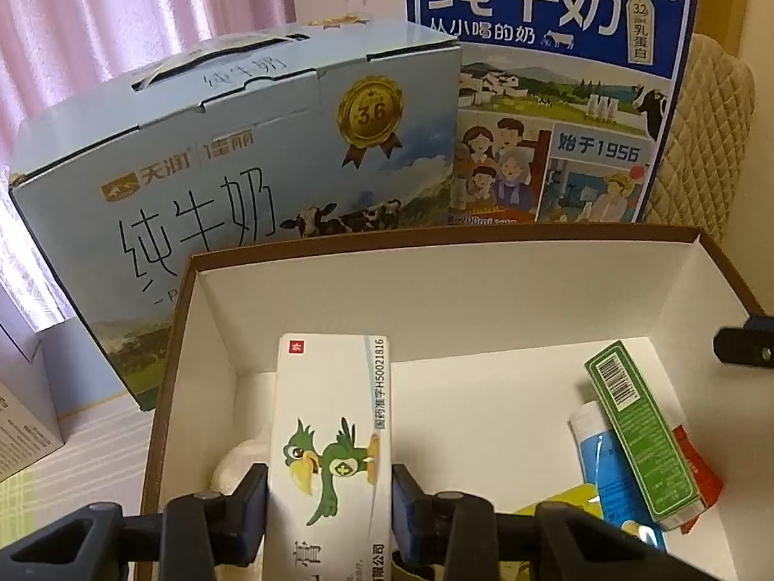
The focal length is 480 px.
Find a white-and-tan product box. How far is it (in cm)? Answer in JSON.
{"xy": [328, 522], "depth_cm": 14.3}
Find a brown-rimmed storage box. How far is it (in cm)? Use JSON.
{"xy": [491, 319], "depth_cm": 31.8}
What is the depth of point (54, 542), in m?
0.08
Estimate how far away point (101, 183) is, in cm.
21.1
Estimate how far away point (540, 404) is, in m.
0.32
